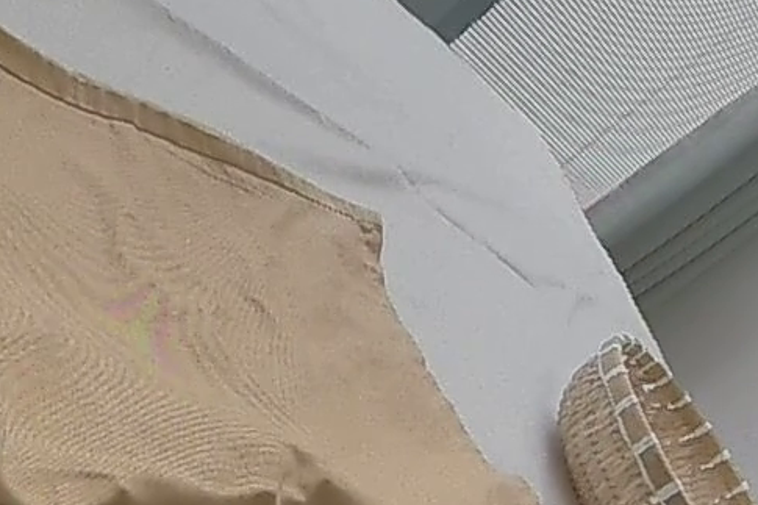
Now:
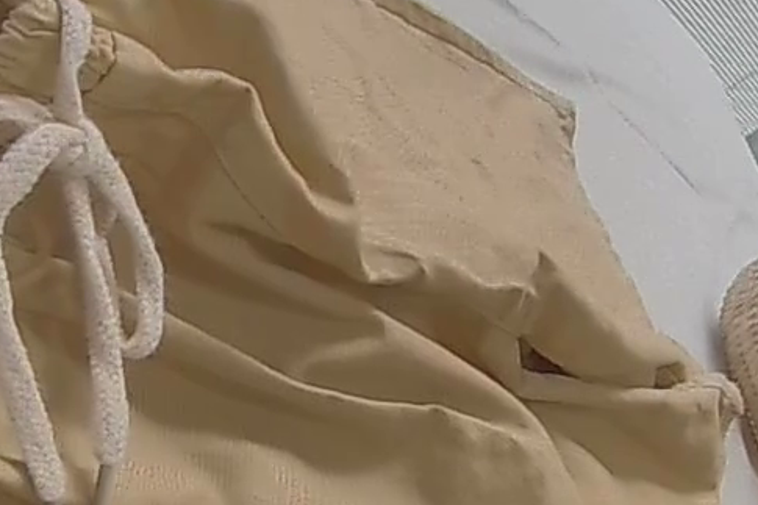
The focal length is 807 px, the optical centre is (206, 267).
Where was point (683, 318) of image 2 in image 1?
[515, 433]
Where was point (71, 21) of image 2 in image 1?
out of view
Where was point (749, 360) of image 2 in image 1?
[590, 471]
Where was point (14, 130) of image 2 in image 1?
out of view
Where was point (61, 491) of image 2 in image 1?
out of view
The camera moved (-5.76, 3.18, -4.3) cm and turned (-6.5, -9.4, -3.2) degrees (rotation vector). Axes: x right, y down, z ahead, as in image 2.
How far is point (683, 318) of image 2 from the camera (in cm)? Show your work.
In image 1: (515, 433)
Lens distortion: too large to triangulate
Depth: about 53.0 cm
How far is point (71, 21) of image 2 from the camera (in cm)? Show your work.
In image 1: out of view, so can't triangulate
Depth: about 16.9 cm
